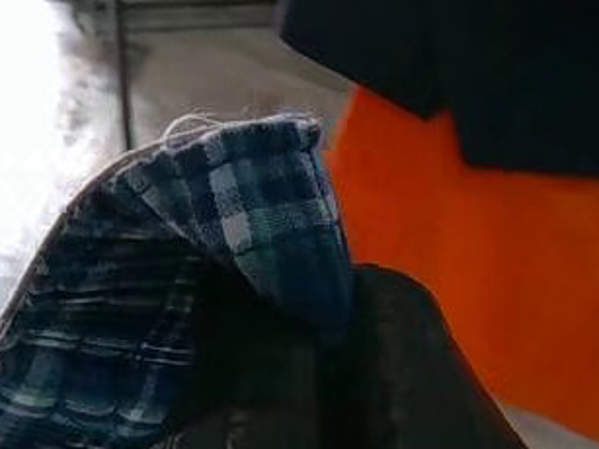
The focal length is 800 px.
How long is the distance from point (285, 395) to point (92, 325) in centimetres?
4.6

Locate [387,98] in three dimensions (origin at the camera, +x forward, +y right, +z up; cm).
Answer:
(79.5, 8.6, 12.5)

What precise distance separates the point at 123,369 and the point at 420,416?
0.173 ft

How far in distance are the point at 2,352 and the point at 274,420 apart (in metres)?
0.061

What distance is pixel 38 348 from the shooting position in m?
0.106

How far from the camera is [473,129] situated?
73.0cm

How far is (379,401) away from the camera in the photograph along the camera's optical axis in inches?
2.56

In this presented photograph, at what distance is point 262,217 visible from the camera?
0.075 meters

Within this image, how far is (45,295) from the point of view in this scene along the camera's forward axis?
0.336 feet

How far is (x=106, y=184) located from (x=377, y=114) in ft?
2.506

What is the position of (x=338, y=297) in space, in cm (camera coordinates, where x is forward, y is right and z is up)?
(7.4, 0.4, -0.7)

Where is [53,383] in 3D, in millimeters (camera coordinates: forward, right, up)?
(106, -34, -22)

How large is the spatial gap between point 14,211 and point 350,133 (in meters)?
0.586

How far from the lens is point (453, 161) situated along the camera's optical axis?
0.826 meters

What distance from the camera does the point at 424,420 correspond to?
63 mm

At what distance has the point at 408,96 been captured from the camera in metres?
0.773

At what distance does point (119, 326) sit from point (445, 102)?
683 millimetres

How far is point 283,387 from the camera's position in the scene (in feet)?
0.215
